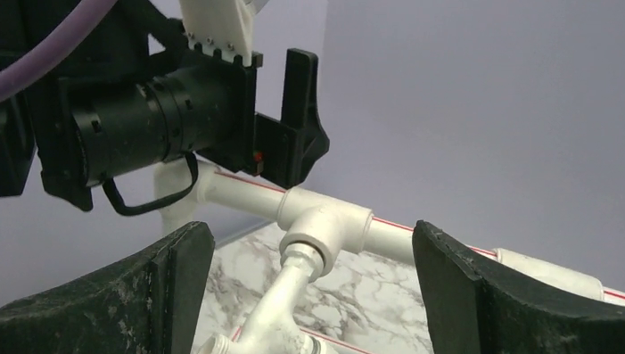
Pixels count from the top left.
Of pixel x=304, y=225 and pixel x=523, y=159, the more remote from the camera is pixel x=523, y=159.
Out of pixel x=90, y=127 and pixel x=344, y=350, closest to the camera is pixel x=90, y=127.
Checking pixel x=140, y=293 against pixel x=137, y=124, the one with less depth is pixel x=140, y=293.
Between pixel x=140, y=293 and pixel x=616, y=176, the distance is 66.5 cm.
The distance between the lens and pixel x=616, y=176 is 54.6 cm.
